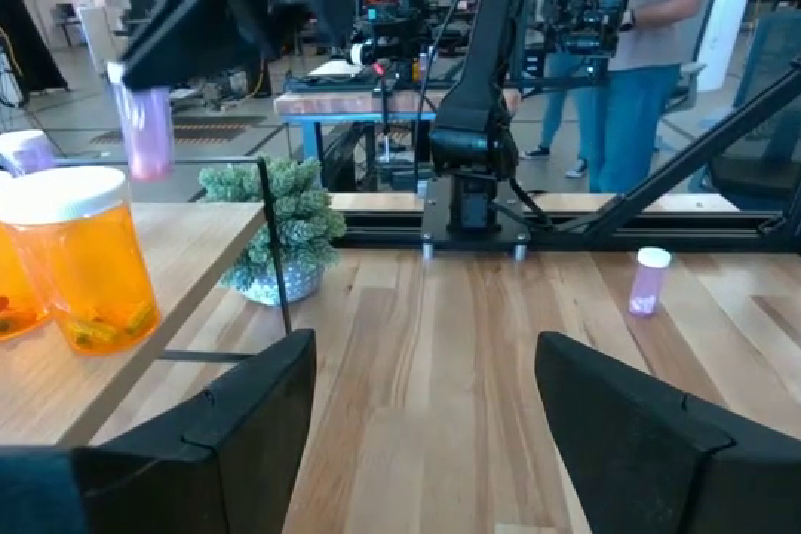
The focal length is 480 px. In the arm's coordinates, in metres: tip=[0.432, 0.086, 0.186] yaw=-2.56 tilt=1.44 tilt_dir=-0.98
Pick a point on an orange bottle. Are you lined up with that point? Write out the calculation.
Orange bottle: at (60, 208)
Spot straight below the gripper: below the image
Offset right in the image ≈ -0.130 m
Offset up in the image ≈ 0.073 m
Image right, in the arm's axes = (cos(yaw), sin(yaw)) = (cos(-2.56), sin(-2.56)) = (-0.836, -0.549)
Image up, in the arm's axes = (-sin(yaw), cos(yaw)) = (0.549, -0.836)
Move = offset right × image right + offset up × image up = -0.130 × (-0.836, -0.549) + 0.073 × (0.549, -0.836) = (0.149, 0.010) m
Target = tip + move = (0.432, 0.086) + (0.149, 0.010) = (0.581, 0.096) m
Length of the move = √(0.149² + 0.010²) = 0.149 m
Lined up (within 0.02 m)? 0.149 ≥ 0.02, so no
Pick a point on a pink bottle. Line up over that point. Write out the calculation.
Pink bottle: at (653, 258)
Spot straight below the gripper: below the image
Offset right in the image ≈ 0.213 m
Offset up in the image ≈ 0.297 m
Image right, in the arm's axes = (cos(yaw), sin(yaw)) = (cos(-2.56), sin(-2.56)) = (-0.836, -0.549)
Image up, in the arm's axes = (-sin(yaw), cos(yaw)) = (0.549, -0.836)
Move = offset right × image right + offset up × image up = 0.213 × (-0.836, -0.549) + 0.297 × (0.549, -0.836) = (-0.015, -0.365) m
Target = tip + move = (0.432, 0.086) + (-0.015, -0.365) = (0.417, -0.279) m
Length of the move = √((-0.015)² + (-0.365)²) = 0.365 m
Lined up to begin with (within 0.02 m)? 0.365 ≥ 0.02, so no
